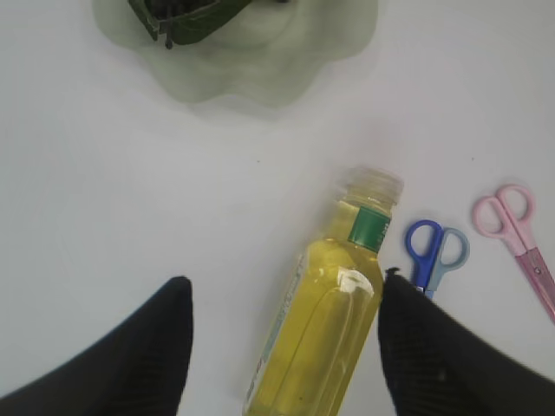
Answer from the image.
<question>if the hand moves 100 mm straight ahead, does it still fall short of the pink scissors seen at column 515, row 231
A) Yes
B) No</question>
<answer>A</answer>
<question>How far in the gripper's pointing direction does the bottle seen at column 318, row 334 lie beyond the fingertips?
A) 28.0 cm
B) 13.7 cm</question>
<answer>B</answer>
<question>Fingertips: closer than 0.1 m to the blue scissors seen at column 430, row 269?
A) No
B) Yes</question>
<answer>A</answer>
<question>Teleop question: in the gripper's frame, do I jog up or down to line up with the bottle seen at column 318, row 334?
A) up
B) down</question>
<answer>B</answer>
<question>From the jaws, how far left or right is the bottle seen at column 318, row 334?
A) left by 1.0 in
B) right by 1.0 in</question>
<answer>B</answer>
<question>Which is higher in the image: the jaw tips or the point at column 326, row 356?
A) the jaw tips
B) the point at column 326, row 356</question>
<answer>A</answer>
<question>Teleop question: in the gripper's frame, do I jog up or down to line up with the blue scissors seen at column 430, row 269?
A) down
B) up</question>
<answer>A</answer>
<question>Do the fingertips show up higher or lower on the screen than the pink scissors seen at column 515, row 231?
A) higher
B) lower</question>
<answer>B</answer>
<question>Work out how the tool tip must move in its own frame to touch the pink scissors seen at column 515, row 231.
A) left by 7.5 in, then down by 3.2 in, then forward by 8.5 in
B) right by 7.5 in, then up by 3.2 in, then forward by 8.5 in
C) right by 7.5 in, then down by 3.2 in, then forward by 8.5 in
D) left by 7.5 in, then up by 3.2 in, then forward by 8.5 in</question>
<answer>C</answer>
